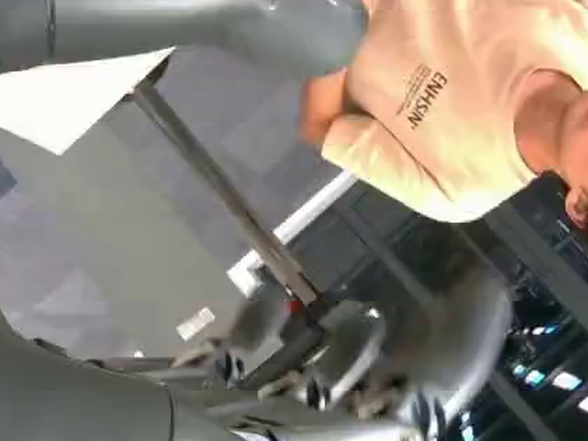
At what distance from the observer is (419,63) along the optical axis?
92.3 cm

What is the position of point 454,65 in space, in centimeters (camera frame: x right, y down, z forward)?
(24.2, -23.3, 90.4)

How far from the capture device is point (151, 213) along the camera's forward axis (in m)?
1.179

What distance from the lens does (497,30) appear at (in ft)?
2.907

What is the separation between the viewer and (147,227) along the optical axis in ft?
3.826

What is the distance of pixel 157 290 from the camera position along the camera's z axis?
1111mm

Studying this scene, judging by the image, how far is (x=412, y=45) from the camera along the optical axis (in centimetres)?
92.7

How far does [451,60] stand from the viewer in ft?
2.974

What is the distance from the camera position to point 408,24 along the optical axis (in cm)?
93.1

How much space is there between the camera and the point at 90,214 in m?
1.191
